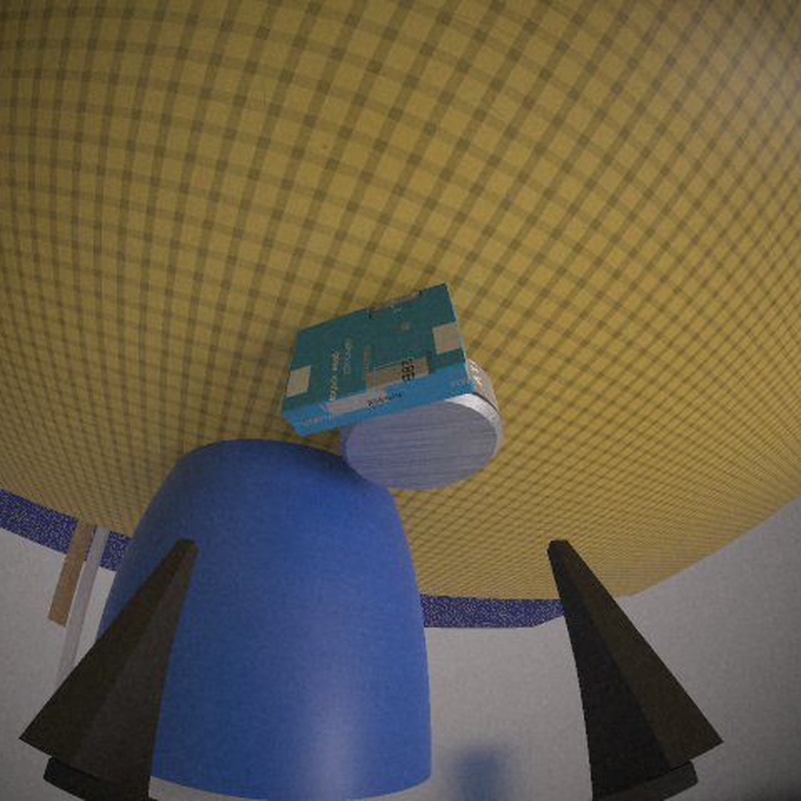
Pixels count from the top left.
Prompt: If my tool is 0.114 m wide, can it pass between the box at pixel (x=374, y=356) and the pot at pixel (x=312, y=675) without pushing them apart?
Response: No.

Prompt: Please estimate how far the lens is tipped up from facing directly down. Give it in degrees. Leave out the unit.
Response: 47

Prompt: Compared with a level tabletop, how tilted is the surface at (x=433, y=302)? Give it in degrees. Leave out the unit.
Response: 90

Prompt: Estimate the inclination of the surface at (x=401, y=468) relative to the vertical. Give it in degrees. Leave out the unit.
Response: 90

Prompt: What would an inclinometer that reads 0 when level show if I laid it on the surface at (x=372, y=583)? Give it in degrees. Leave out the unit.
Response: 84

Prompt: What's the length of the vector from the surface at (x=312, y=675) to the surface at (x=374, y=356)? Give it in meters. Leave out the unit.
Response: 0.142

